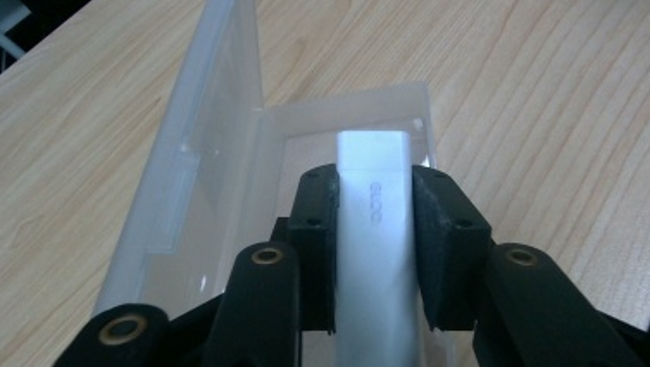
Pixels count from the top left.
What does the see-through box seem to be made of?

It seems to be made of translucent plastic.

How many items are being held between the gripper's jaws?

The gripper is holding one item.

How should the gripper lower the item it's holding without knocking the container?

Keep it clear of the container's walls and lower it slowly before letting go.

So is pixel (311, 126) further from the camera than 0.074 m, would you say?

Yes.

